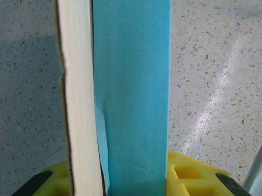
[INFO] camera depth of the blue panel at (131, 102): 5.7 cm.
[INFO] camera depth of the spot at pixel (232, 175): 18.7 cm.
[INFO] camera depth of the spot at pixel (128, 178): 6.0 cm.
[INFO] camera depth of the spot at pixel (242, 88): 17.8 cm.
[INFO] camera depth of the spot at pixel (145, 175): 5.9 cm.
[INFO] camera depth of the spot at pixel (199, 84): 18.2 cm.
